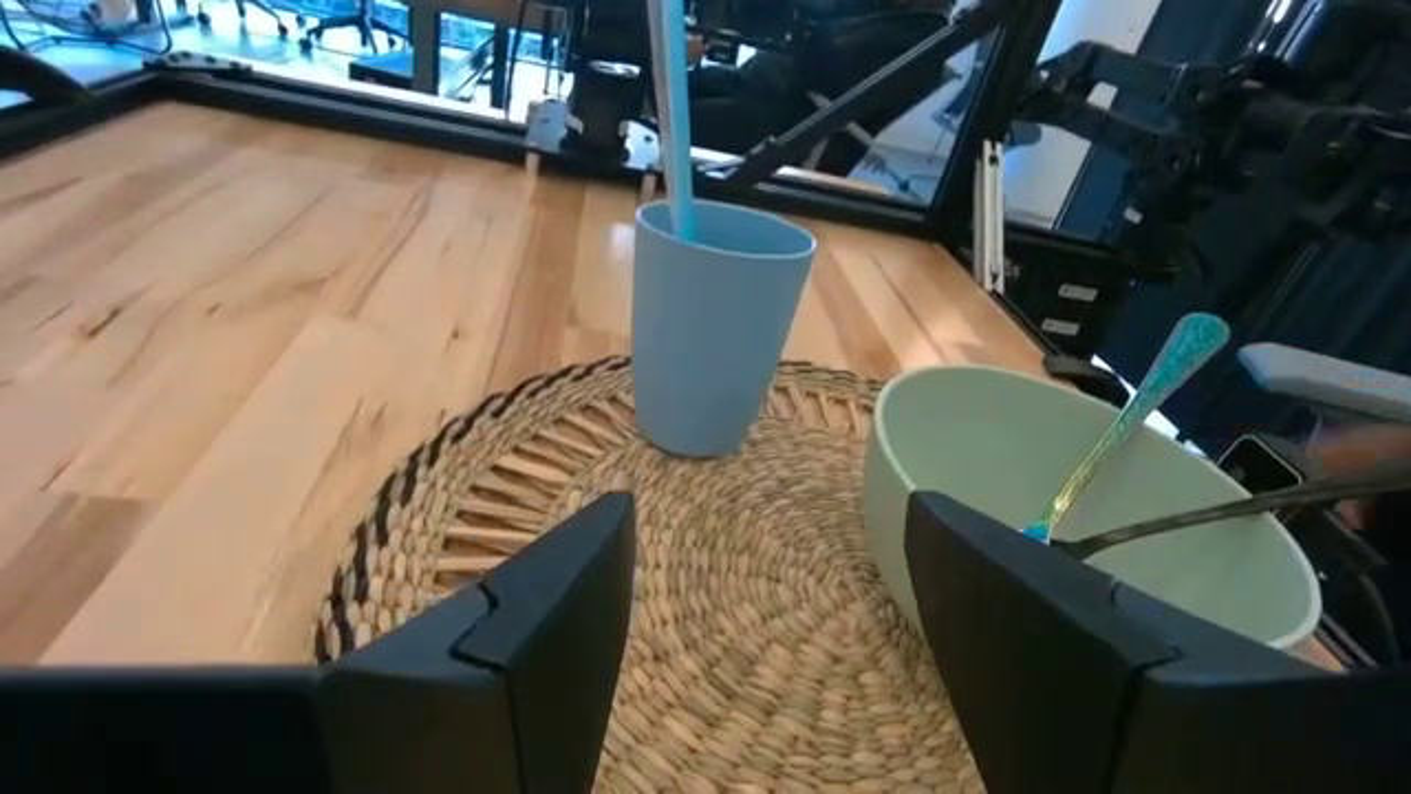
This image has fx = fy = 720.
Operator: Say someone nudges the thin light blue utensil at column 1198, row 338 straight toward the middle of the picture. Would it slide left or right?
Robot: Left.
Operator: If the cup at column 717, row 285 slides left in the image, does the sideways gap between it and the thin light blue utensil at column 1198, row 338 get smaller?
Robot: No.
